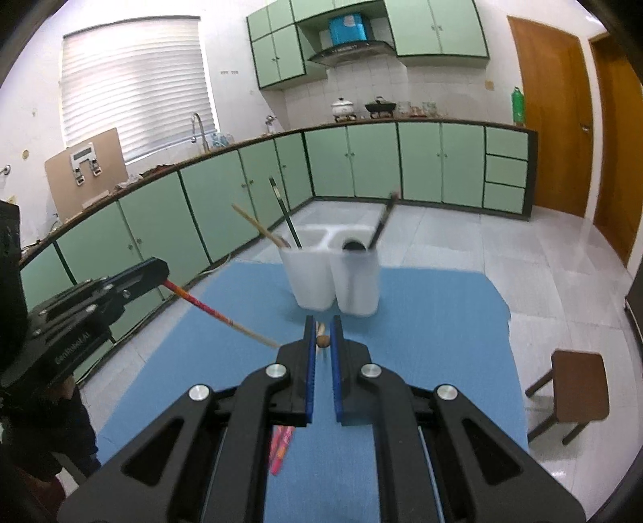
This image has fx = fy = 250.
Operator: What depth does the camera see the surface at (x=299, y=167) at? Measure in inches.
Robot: Somewhere near 87.4 in.
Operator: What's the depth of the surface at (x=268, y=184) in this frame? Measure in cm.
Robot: Close to 187.4 cm.
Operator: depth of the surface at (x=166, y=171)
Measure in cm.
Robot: That's 115.7 cm.
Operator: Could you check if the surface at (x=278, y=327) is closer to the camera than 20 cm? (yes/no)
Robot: no
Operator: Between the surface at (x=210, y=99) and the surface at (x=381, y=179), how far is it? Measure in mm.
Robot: About 1762 mm.
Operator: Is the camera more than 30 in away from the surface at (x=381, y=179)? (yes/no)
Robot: yes
